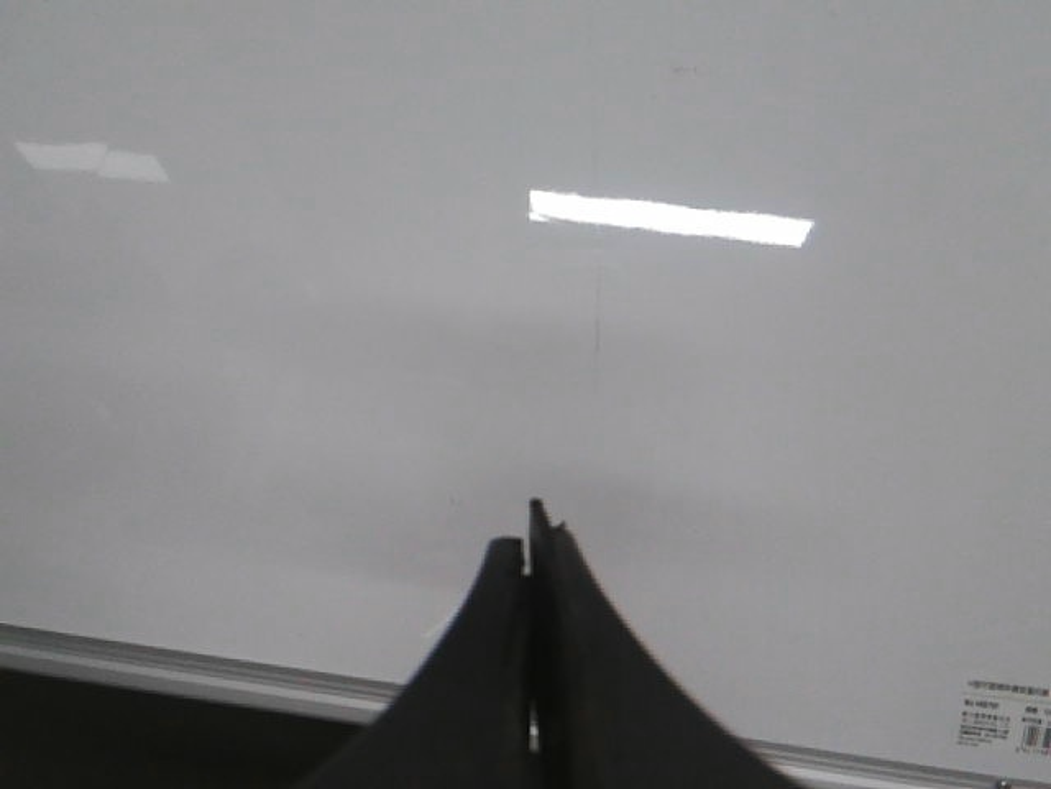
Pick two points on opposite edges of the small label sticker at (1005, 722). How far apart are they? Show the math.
Physical size ≈ 2.8 cm
Edges: (1003, 747), (1010, 683)
Size in the image = √((1010 - 1003)² + (747 - 683)²) = 64 px
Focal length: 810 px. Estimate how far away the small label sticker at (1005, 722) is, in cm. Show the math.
Depth = focal length · physical size / size in the image = 810 · 2.8 / 64 = 35.4 cm
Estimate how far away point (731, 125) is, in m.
0.30
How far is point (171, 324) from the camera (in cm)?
32.8
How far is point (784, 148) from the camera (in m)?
0.30
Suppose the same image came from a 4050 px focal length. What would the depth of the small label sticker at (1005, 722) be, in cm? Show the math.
Depth = focal length · physical size / size in the image = 4050 · 2.8 / 64 = 177.2 cm
